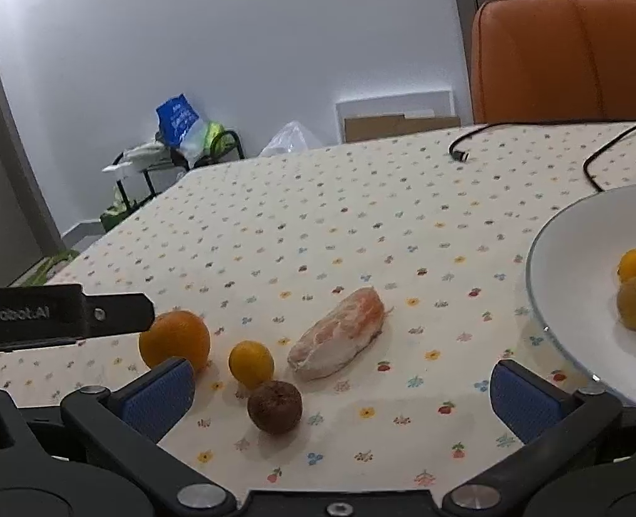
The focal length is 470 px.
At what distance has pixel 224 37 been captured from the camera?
1788 mm

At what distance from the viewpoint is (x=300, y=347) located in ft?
0.799

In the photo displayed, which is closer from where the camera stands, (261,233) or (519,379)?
(519,379)

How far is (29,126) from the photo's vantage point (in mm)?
2352

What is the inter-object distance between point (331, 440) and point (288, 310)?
11.4 cm

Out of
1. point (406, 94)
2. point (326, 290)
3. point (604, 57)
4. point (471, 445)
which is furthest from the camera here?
point (406, 94)

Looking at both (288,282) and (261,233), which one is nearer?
(288,282)

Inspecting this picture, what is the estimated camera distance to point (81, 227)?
2.688 meters

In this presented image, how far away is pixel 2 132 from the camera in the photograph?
2233 millimetres

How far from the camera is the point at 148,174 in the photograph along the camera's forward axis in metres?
2.274

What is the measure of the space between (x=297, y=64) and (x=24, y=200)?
1897mm

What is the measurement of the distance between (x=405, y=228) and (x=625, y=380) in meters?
0.214

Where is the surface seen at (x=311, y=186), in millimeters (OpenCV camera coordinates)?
(-7, -75, 485)

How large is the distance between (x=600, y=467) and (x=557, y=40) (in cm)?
69.7

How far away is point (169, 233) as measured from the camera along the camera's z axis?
472 mm

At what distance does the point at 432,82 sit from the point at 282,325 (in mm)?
1578

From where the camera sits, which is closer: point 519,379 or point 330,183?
point 519,379

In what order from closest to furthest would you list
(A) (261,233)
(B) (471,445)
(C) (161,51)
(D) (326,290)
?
(B) (471,445)
(D) (326,290)
(A) (261,233)
(C) (161,51)

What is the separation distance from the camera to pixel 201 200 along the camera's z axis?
531 mm

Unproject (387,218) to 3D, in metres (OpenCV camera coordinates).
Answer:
(0.057, -0.033, 0.381)

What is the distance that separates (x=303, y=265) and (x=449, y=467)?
0.204 m

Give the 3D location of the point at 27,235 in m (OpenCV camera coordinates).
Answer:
(-1.834, -0.137, 2.535)

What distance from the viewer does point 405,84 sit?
1669 mm
